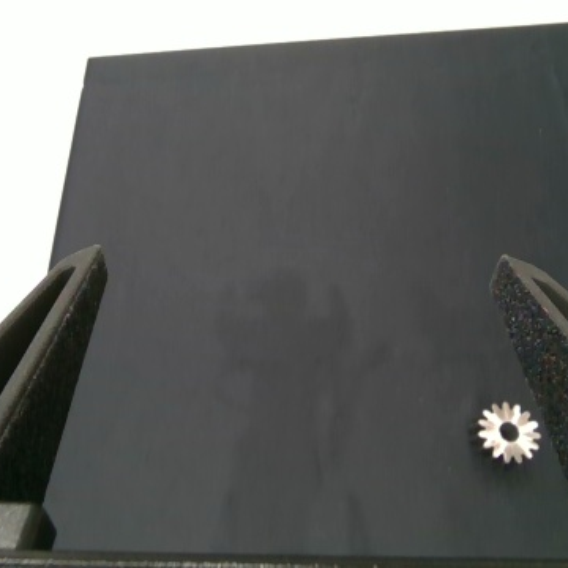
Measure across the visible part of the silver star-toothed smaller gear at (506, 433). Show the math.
Actual size ≈ 5.3 cm
Endpoints: (478, 433), (538, 433)
Size in the image = 538 − 478 = 60 px
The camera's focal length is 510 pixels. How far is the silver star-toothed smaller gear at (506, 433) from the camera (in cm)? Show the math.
Depth = focal length × actual size ÷ size in the image = 510 × 5.3 ÷ 60 = 45.0 cm
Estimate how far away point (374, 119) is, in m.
0.628
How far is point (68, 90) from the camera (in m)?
0.695
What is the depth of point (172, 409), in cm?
49.4
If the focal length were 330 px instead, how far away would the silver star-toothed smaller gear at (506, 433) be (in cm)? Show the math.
Depth = focal length × actual size ÷ size in the image = 330 × 5.3 ÷ 60 = 29.1 cm
